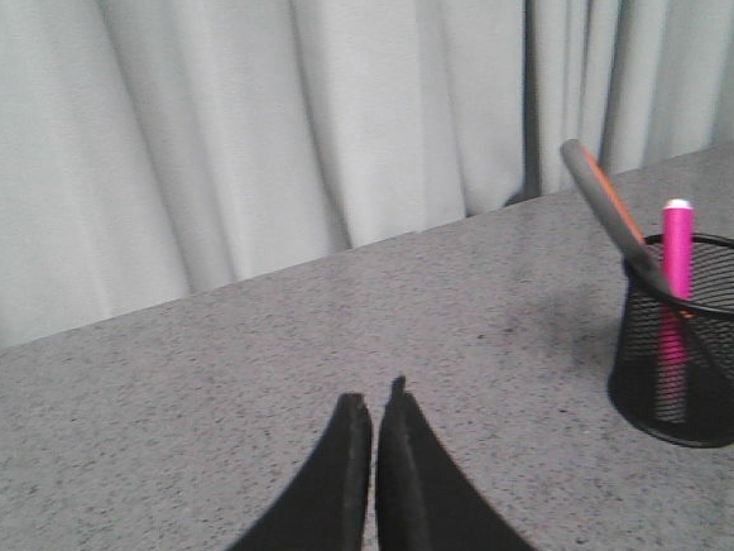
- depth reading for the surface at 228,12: 435 millimetres
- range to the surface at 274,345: 464 millimetres
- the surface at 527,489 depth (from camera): 341 millimetres
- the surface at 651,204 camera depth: 634 millimetres
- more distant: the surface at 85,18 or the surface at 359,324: the surface at 359,324
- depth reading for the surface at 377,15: 490 millimetres
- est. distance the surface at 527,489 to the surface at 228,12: 364 millimetres
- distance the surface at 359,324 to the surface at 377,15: 244 millimetres
